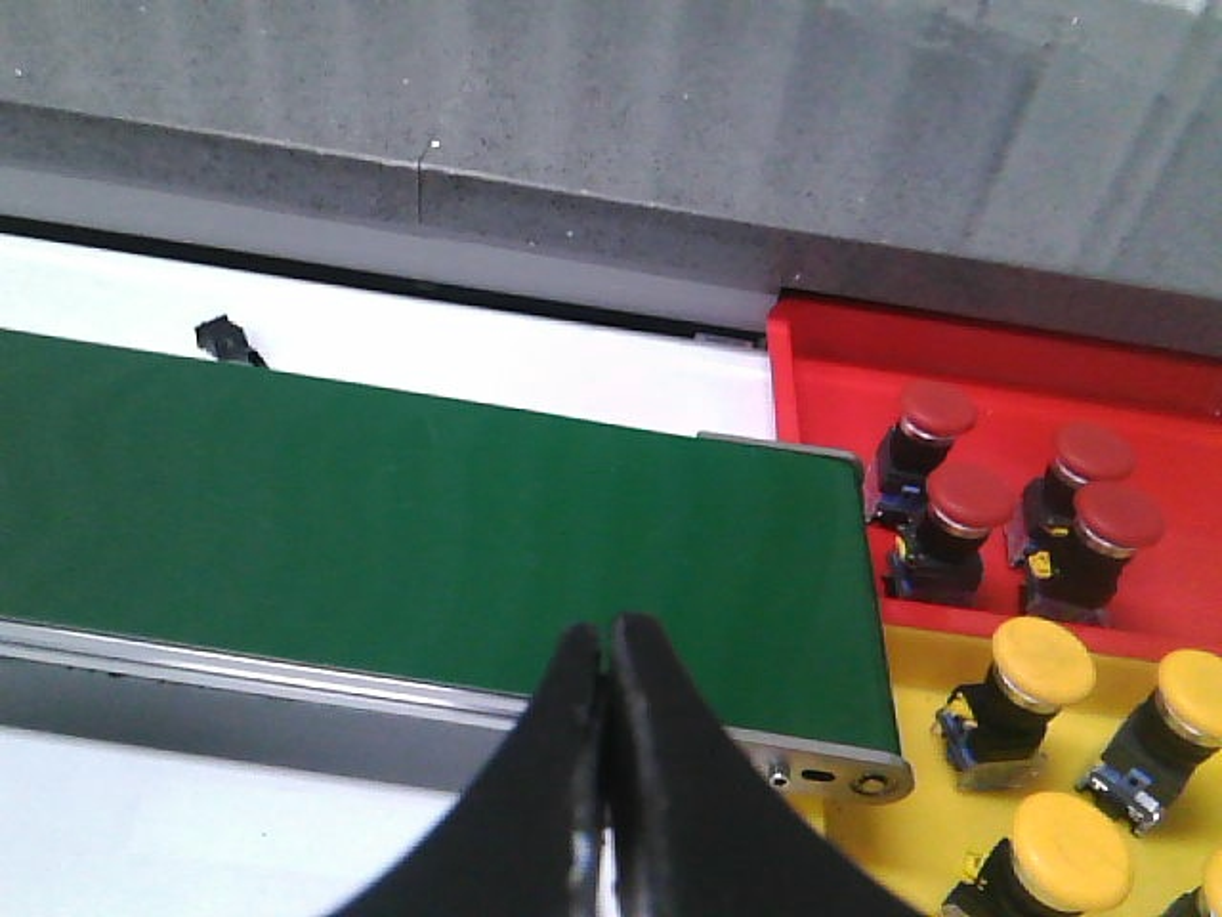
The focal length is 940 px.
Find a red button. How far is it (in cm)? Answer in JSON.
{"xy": [936, 409], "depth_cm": 46.0}
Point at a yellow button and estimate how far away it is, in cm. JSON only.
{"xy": [1072, 854], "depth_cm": 29.8}
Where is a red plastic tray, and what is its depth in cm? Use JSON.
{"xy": [846, 358], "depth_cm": 60.8}
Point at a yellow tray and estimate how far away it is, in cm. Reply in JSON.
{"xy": [913, 841], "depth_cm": 37.4}
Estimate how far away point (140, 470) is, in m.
0.379
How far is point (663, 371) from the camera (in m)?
0.587
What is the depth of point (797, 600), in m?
0.370
